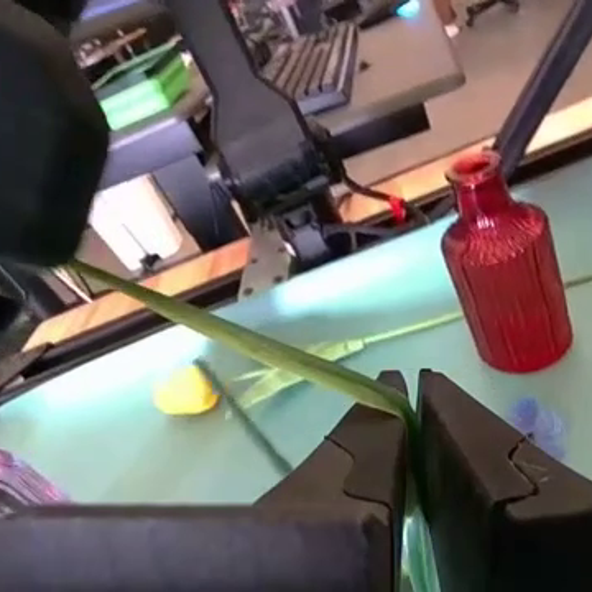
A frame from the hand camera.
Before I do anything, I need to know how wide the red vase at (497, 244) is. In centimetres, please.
5.5

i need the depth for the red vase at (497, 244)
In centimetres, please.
28.0

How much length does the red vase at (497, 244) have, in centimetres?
12.7

